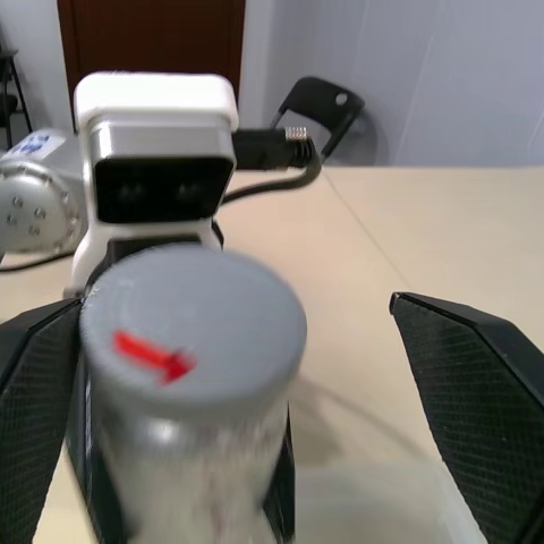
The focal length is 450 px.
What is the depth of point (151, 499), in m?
0.084
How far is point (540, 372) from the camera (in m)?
0.065
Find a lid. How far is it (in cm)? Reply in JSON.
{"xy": [194, 331], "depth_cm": 8.0}
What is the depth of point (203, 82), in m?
0.128
